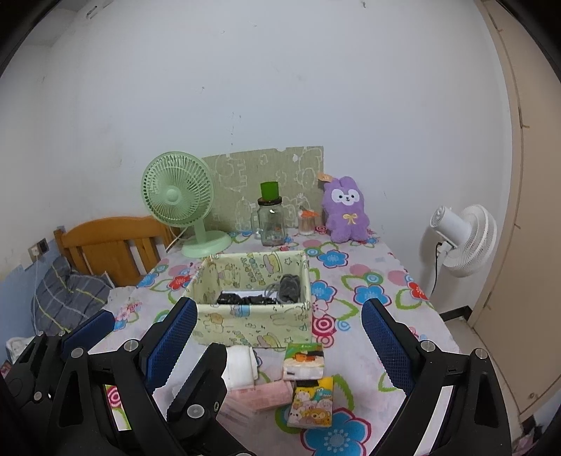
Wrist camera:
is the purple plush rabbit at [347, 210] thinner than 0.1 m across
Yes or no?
no
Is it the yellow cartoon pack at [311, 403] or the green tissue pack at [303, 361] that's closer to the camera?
The closer one is the yellow cartoon pack.
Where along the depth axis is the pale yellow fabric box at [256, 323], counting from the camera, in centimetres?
28.6 cm or so.
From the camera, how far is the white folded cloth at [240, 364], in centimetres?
It's roughly 25.9 cm from the lens.
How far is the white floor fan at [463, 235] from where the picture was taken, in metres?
Around 0.554 m.
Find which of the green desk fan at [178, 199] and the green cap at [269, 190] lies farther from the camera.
That's the green cap.
